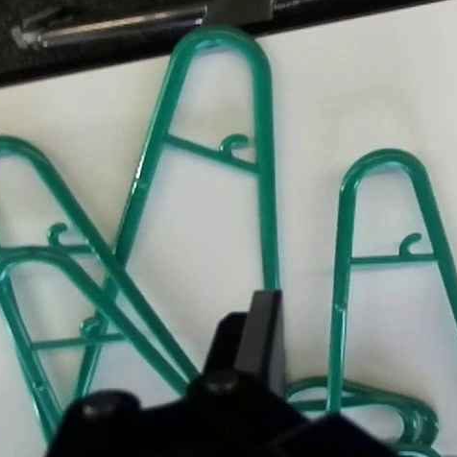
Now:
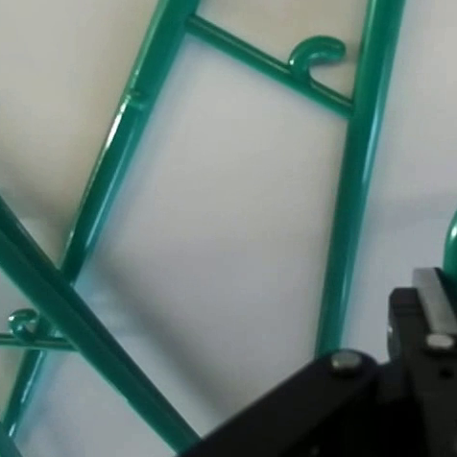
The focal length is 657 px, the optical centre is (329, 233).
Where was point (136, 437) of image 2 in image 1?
hidden
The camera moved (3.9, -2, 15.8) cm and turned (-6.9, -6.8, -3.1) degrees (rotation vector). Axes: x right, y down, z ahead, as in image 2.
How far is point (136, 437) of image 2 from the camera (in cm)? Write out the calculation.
Match in image 1: hidden, so can't triangulate
Estimated depth ~ 28.2 cm
